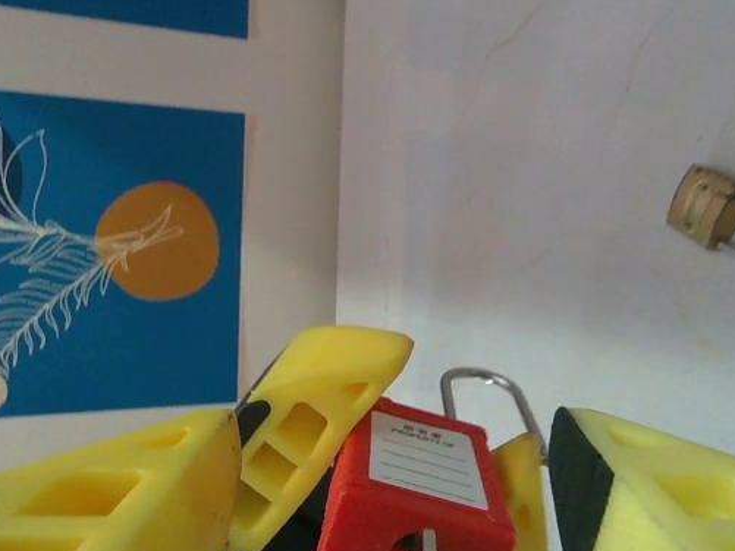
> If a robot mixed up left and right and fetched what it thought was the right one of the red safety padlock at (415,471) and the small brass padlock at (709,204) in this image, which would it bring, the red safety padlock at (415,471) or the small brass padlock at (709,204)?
The red safety padlock
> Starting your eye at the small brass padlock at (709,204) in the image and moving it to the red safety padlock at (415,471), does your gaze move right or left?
Left
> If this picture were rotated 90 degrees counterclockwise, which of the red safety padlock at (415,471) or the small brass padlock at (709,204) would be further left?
The small brass padlock
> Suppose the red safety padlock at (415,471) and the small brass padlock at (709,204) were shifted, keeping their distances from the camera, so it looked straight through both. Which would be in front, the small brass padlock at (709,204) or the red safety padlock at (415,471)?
The red safety padlock
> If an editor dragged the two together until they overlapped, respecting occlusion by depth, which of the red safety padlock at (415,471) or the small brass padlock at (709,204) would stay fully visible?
The red safety padlock
